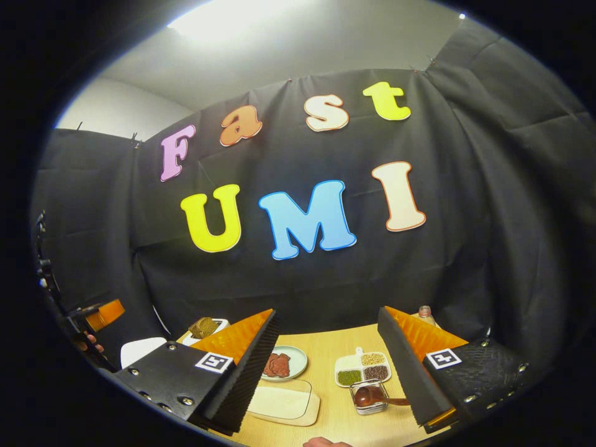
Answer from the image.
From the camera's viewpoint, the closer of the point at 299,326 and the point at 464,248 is the point at 464,248.
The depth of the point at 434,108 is 25.7 inches.
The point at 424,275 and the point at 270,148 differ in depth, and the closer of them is the point at 424,275.
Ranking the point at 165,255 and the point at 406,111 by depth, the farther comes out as the point at 165,255.
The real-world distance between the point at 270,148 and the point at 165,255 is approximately 30.7 inches.
